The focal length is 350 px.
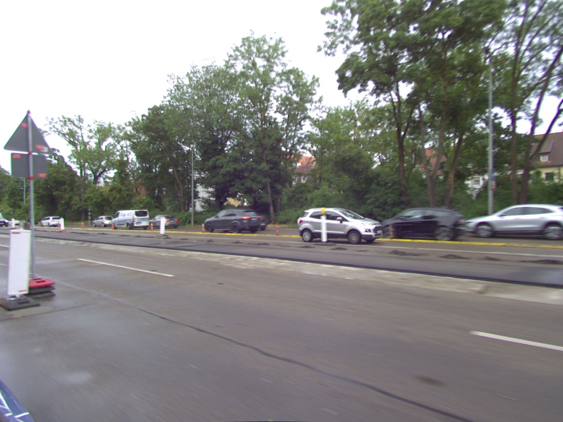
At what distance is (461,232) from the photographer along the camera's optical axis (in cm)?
1570

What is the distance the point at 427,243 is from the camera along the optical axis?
15438 mm

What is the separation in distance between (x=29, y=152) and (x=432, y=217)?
1564 centimetres

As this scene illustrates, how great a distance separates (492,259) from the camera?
10.2 m

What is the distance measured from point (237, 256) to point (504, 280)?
808 cm

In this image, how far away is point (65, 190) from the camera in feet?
186

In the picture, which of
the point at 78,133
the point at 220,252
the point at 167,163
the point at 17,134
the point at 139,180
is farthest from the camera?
the point at 78,133

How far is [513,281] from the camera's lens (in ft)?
24.0

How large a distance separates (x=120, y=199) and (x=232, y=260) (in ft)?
142

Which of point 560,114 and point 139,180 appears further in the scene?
point 139,180

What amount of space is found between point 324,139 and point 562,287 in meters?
34.3

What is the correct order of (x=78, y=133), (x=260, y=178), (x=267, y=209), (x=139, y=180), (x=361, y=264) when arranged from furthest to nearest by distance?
1. (x=78, y=133)
2. (x=139, y=180)
3. (x=267, y=209)
4. (x=260, y=178)
5. (x=361, y=264)

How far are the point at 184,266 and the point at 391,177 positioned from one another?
64.3 ft

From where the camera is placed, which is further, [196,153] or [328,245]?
[196,153]

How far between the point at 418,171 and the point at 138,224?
25.4 meters

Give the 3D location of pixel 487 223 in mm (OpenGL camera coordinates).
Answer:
(10188, -623, -17691)

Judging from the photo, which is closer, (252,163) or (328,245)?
(328,245)

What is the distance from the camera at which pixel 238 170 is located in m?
31.7

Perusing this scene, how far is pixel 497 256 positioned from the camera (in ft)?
36.2

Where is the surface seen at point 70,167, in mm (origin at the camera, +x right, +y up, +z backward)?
(-33135, 6592, -54183)

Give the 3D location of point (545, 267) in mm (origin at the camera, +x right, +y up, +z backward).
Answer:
(6267, -1315, -8535)

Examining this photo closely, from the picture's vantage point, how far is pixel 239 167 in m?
32.1

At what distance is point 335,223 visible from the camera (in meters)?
16.2
